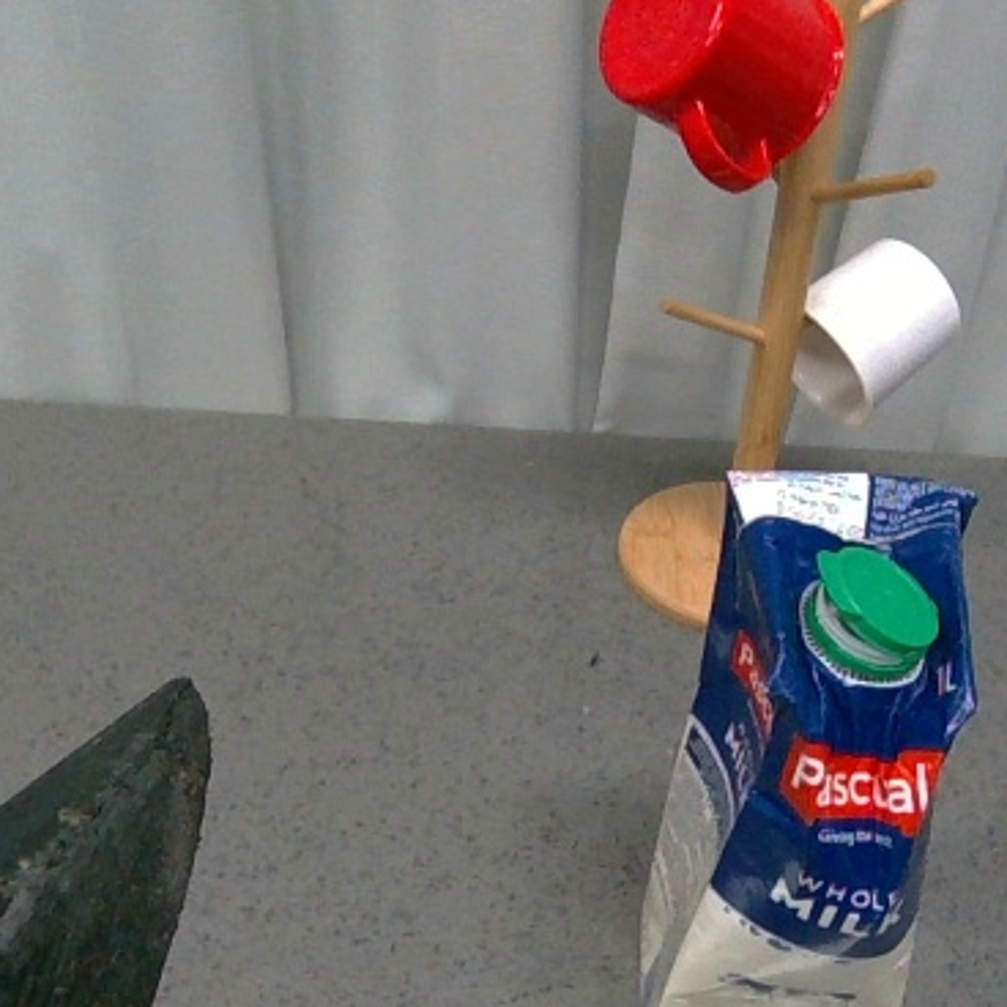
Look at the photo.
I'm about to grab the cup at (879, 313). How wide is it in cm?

Looks like 6.2cm.

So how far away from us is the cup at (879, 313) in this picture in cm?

Approximately 51.2cm.

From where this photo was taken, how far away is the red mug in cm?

38.9cm from the camera.

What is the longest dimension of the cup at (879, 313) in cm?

My estimate is 9.0cm.

